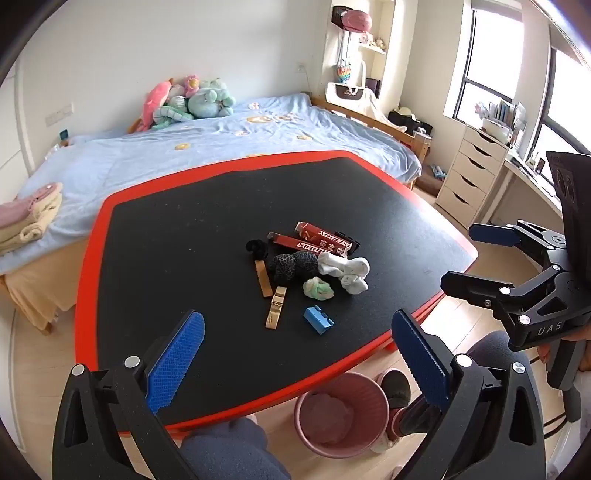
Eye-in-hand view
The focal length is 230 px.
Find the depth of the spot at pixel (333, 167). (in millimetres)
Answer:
556 millimetres
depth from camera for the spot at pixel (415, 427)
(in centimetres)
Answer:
32.7 centimetres
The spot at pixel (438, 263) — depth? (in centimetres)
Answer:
34.3 centimetres
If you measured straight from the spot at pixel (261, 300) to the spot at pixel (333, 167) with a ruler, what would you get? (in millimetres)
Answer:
420 millimetres
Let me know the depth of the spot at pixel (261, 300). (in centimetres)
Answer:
26.7 centimetres
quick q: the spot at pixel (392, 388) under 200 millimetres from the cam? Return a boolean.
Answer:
false
